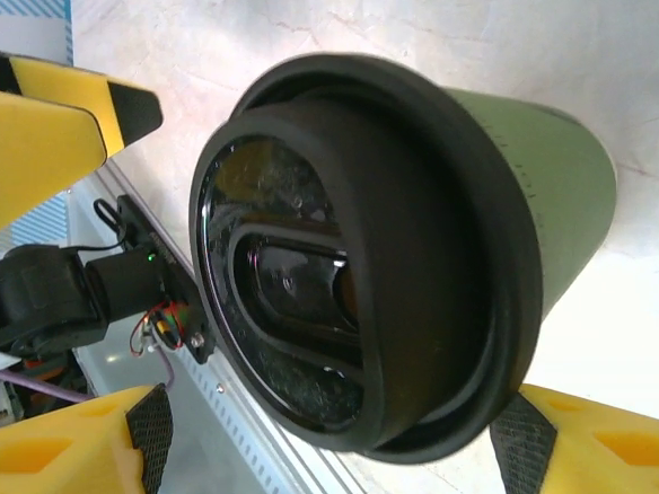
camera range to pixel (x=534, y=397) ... 8.1 cm.
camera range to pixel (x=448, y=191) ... 7.1 cm.
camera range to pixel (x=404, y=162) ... 7.0 cm.
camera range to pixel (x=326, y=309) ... 8.6 cm.
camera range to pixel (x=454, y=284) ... 7.0 cm.
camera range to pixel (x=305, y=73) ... 8.4 cm.
